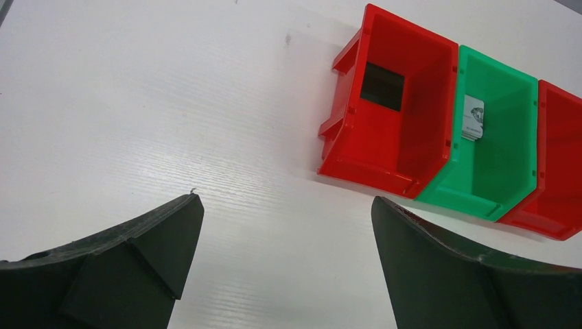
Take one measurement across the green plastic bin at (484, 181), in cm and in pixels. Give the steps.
True size: about 18.4 cm
Edges: (470, 213), (511, 68)
Apparent size = sqrt((511 - 470)^2 + (213 - 68)^2) = 151 px
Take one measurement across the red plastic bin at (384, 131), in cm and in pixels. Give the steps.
True size: about 18.4 cm
Edges: (375, 187), (409, 22)
Apparent size = sqrt((409 - 375)^2 + (187 - 22)^2) = 168 px
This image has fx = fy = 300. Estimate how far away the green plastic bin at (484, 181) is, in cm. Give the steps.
Distance from the camera = focal length * true size / apparent size = 300 * 18.4 / 151 = 36.6 cm
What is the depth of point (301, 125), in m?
0.346
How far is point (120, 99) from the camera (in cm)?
29.6
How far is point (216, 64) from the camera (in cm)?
33.0
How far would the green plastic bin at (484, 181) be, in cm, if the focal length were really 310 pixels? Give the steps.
Distance from the camera = focal length * true size / apparent size = 310 * 18.4 / 151 = 37.8 cm
